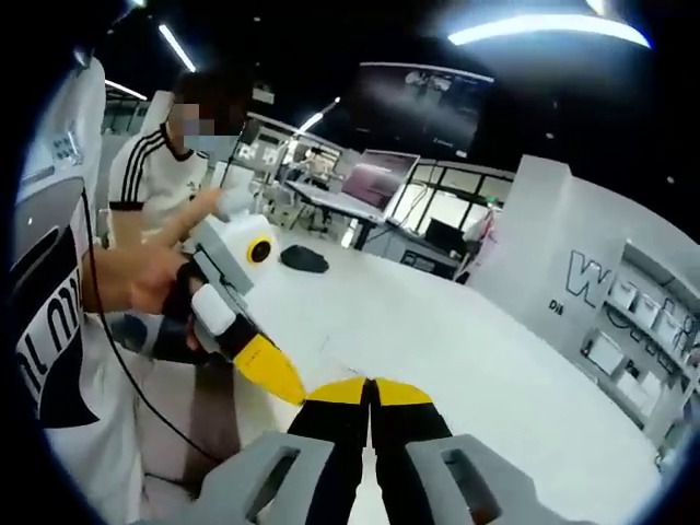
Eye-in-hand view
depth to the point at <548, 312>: 6.6 ft
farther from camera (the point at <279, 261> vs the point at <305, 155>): the point at <305, 155>
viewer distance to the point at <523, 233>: 7.4 ft
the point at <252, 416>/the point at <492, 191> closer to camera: the point at <252, 416>
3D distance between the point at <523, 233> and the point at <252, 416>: 9.7 ft
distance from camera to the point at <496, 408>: 0.8 ft
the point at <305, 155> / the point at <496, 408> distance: 17.7 ft
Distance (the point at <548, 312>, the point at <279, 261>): 9.2 ft
